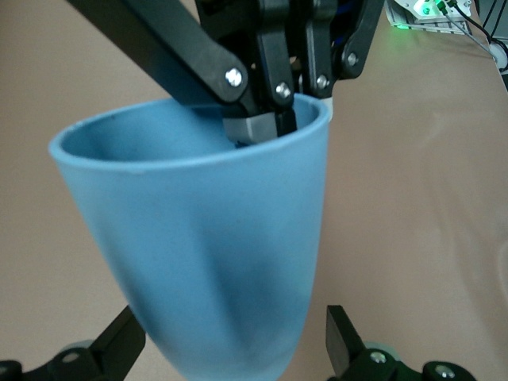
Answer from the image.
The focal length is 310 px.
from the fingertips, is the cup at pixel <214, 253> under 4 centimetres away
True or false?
false
